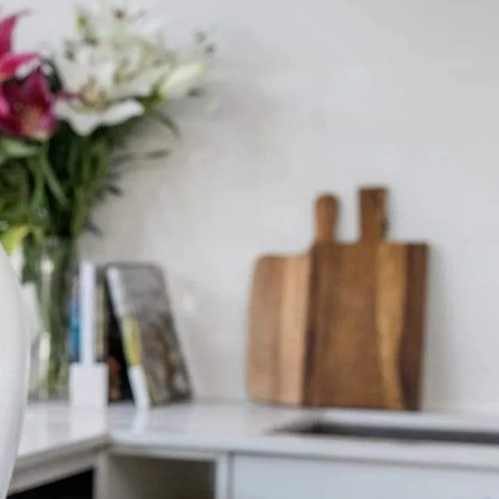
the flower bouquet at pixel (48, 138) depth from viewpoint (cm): 287
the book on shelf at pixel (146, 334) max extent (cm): 20
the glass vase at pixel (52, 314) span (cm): 23
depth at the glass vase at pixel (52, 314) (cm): 292
